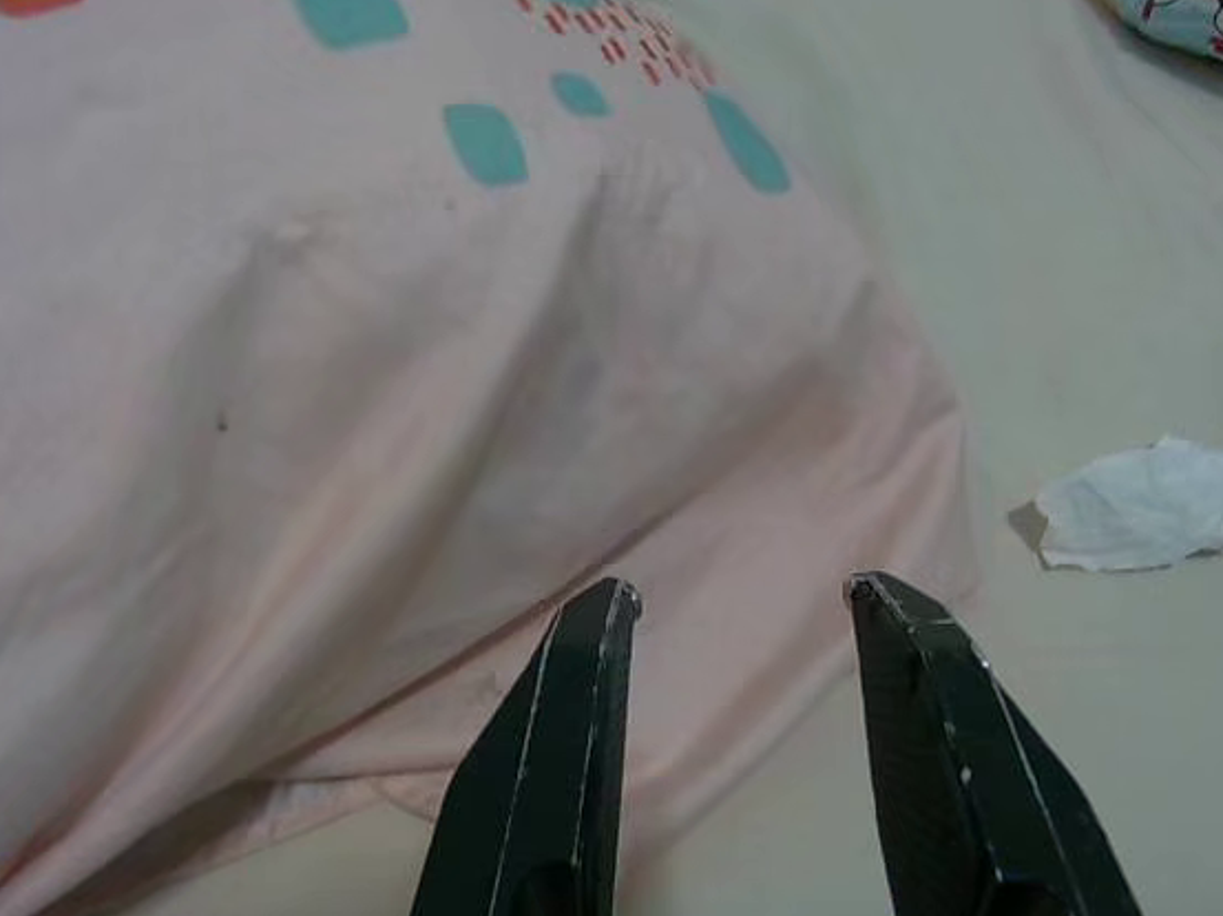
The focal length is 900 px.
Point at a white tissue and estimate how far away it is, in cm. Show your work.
Location: (1171, 501)
Endpoints: (1144, 450), (1166, 565)
Size in pixels = sqrt((1166 - 1144)^2 + (565 - 450)^2) = 117 px
Actual size: about 4.1 cm
Depth = focal length * actual size / size in pixels = 900 * 4.1 / 117 = 31.5 cm
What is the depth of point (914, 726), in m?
0.09
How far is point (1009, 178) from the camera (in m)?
0.46
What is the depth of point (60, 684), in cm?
16.1
